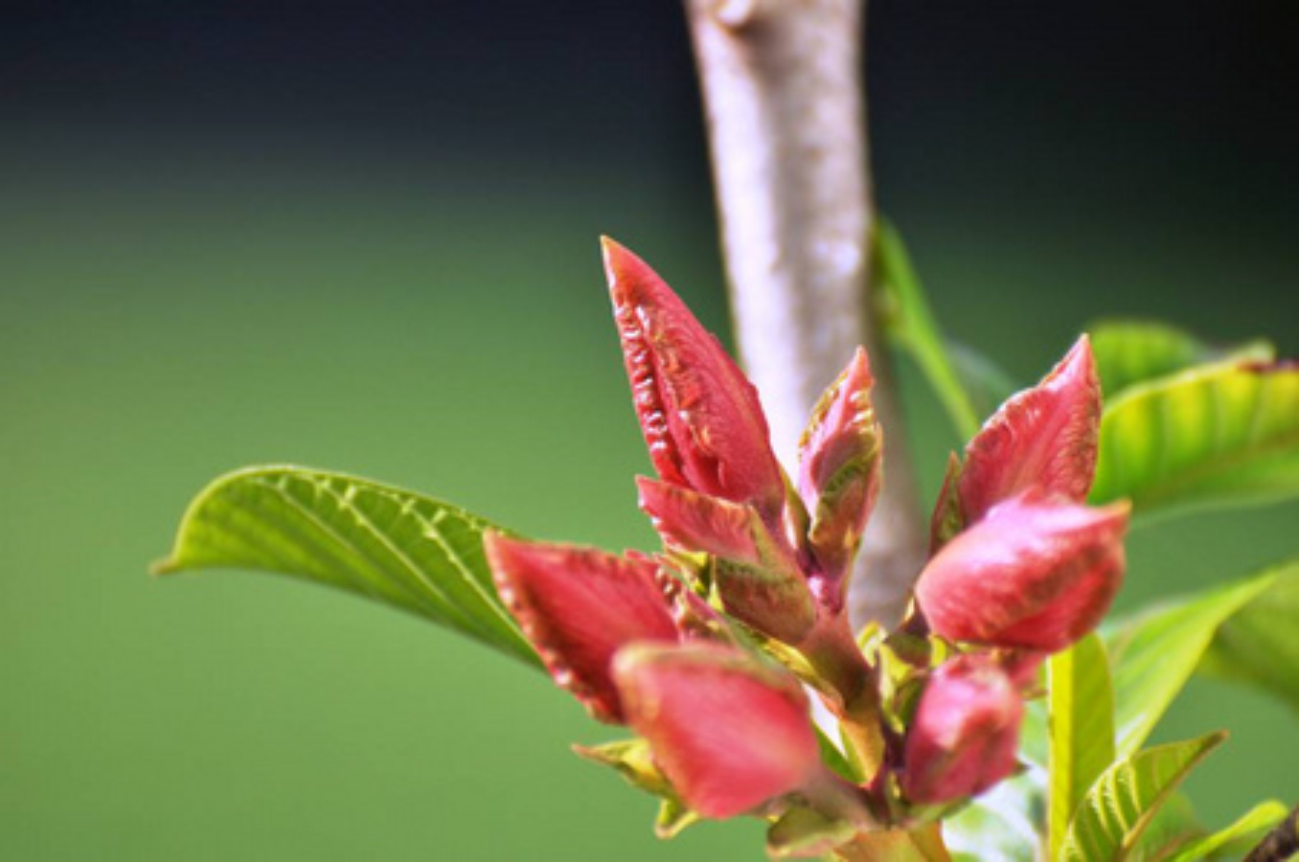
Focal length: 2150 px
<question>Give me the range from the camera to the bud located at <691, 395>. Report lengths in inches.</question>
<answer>8.0 inches.</answer>
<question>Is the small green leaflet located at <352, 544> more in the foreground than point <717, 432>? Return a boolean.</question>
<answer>False</answer>
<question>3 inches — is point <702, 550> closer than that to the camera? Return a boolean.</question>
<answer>False</answer>
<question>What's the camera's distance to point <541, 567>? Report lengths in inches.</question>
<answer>7.2 inches.</answer>
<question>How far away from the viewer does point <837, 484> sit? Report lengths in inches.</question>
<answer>8.1 inches.</answer>
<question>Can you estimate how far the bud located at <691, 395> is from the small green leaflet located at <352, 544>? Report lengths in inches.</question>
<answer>2.5 inches.</answer>
